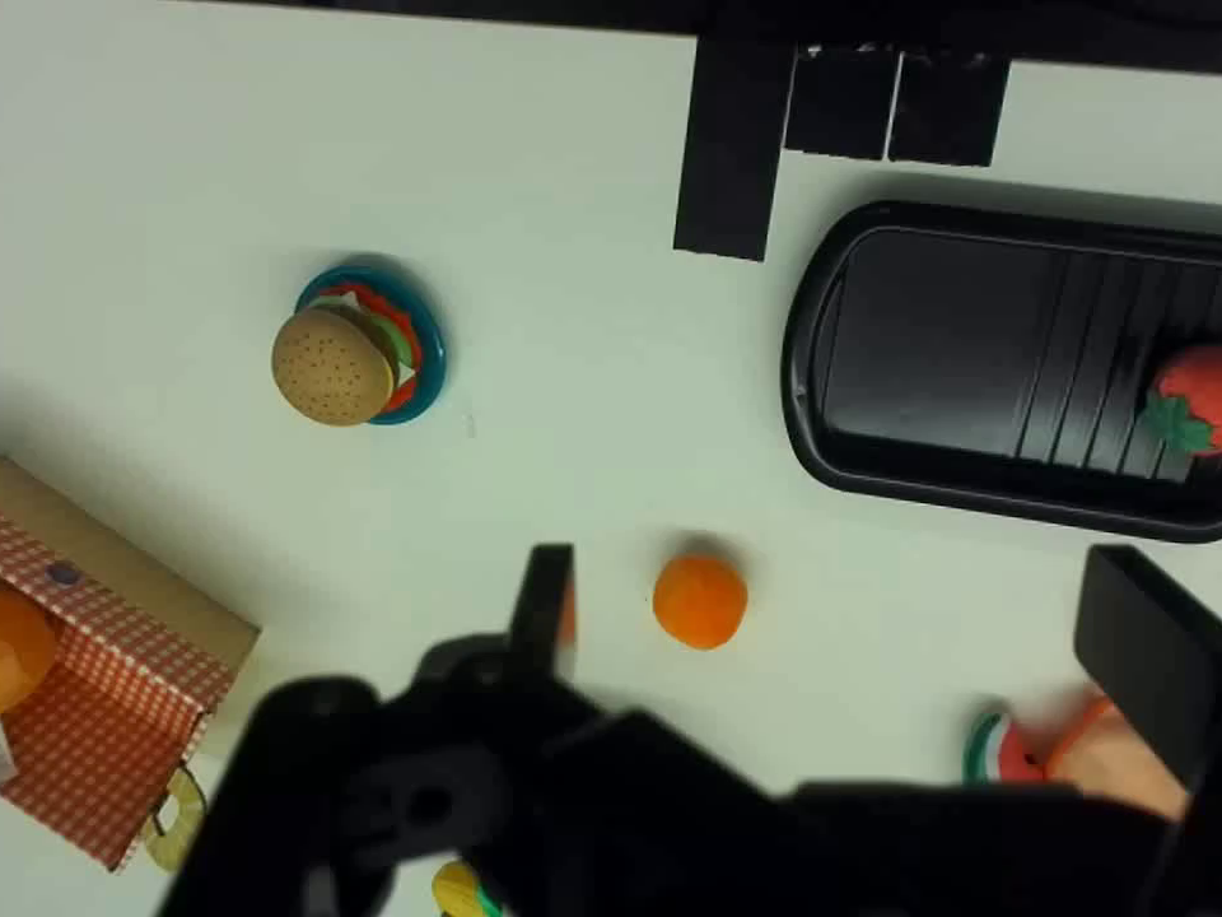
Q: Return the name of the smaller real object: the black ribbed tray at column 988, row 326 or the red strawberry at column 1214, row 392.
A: red strawberry
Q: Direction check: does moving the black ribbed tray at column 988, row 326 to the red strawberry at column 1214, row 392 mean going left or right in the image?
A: right
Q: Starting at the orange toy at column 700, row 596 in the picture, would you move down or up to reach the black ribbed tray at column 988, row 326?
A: up
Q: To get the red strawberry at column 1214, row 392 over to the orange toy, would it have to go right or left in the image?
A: left
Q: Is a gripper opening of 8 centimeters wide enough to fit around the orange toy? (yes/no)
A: yes
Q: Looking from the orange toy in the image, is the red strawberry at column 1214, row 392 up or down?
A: up
